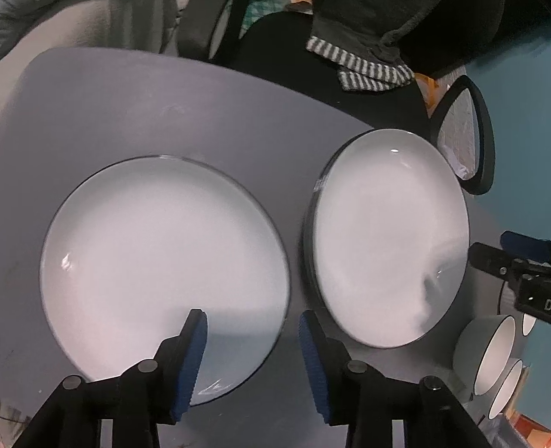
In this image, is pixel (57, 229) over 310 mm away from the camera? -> nope
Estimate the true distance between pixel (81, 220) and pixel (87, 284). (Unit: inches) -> roughly 1.9 in
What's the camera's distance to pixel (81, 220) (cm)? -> roughly 14.1 cm
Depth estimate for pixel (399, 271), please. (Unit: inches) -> roughly 8.2 in
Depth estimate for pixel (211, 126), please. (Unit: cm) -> roughly 18.8 cm
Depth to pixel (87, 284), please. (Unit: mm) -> roughly 149 mm
